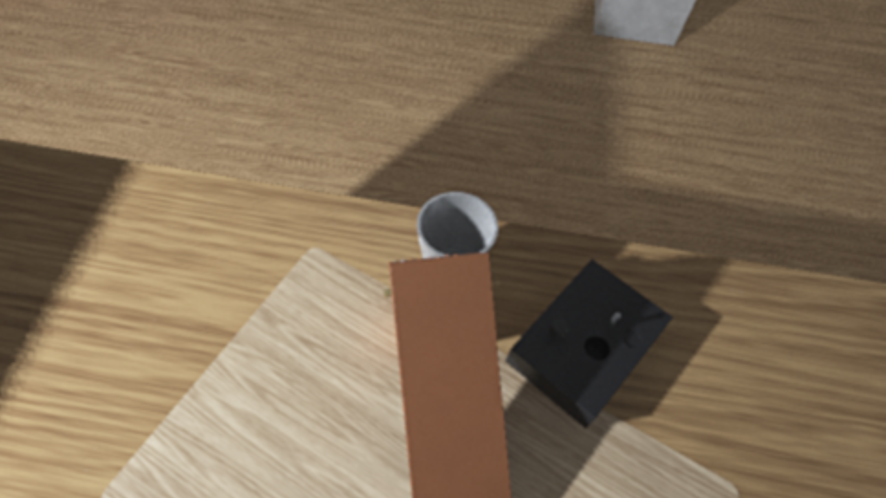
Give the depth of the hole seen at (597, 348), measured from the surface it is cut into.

about 23 mm

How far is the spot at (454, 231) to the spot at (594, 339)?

about 189 mm

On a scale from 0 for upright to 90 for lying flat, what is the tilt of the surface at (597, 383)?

about 90°

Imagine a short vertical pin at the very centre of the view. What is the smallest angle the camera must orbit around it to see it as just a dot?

about 31°

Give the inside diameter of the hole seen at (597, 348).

about 26 mm

